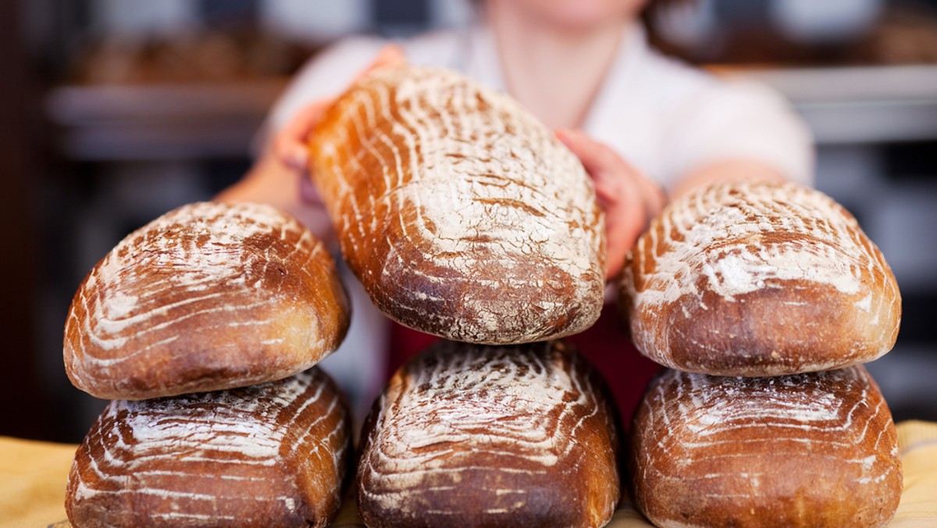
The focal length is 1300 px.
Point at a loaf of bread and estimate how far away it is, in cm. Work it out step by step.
Location: (459, 209)
Opposite edges: (338, 102), (591, 322)
Apparent size = √((591 - 338)² + (322 - 102)²) = 335 px
Actual size ≈ 24.0 cm
Distance from the camera = focal length · actual size / apparent size = 1300 · 24.0 / 335 = 93.1 cm
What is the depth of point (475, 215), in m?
0.90
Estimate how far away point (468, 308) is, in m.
0.87
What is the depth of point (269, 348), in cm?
87.9
